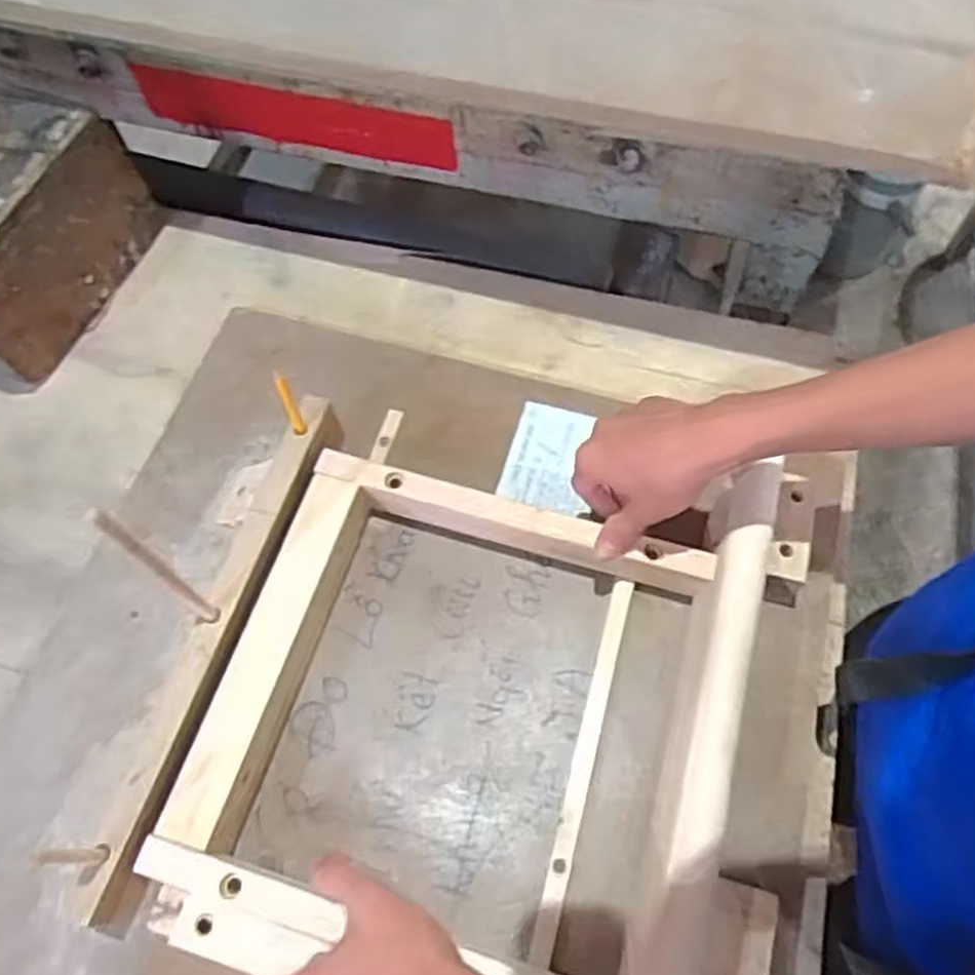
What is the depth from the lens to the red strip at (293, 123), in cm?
78.2
